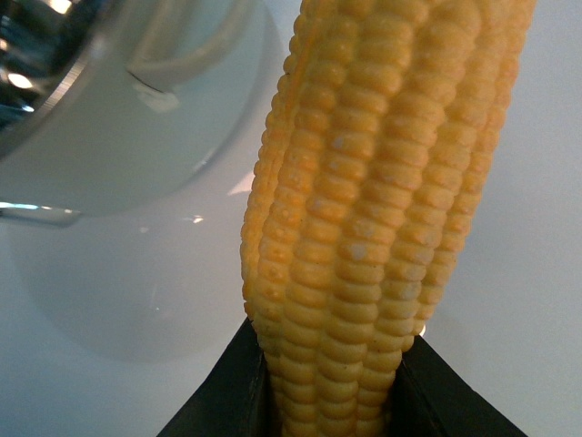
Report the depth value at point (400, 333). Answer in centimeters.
6.9 cm
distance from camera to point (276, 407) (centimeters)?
7.4 cm
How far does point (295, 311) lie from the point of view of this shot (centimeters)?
6.8 cm
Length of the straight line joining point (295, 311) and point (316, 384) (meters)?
0.015 m
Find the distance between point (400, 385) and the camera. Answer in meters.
0.070 m
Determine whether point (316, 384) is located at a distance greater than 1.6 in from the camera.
Yes
